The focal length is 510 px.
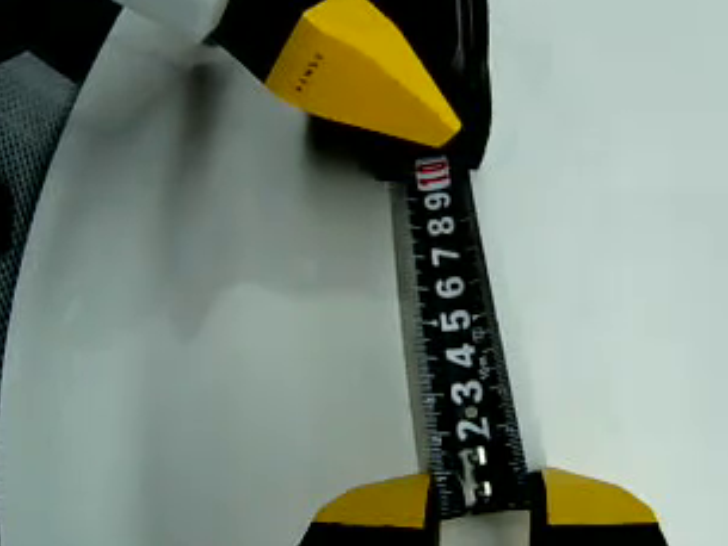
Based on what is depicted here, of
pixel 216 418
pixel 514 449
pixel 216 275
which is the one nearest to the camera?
pixel 514 449

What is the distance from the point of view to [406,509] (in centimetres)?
9.3

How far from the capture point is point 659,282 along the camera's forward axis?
136 millimetres

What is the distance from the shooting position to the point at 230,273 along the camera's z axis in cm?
17.6

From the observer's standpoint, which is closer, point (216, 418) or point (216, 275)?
point (216, 418)

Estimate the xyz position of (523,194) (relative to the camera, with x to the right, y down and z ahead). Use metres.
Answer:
(0.053, -0.026, 0.160)

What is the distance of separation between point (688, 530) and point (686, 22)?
0.205m

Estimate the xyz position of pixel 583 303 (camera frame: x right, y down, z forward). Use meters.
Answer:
(0.065, 0.010, 0.141)

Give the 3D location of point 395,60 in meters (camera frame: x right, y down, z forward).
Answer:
(0.006, -0.055, 0.125)

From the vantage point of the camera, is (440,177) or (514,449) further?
(440,177)

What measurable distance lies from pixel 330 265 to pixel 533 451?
8.6 centimetres

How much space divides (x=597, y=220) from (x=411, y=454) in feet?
0.306

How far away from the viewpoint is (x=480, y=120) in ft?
0.492

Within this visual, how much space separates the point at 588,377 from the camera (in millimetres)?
132

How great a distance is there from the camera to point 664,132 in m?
0.154

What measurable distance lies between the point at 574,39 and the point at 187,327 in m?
0.188

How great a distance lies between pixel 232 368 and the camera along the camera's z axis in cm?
16.2

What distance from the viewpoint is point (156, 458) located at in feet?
0.510

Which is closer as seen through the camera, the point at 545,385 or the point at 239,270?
the point at 545,385

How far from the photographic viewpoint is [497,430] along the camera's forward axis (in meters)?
0.111

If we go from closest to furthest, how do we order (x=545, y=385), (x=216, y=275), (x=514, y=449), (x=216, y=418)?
(x=514, y=449) → (x=545, y=385) → (x=216, y=418) → (x=216, y=275)
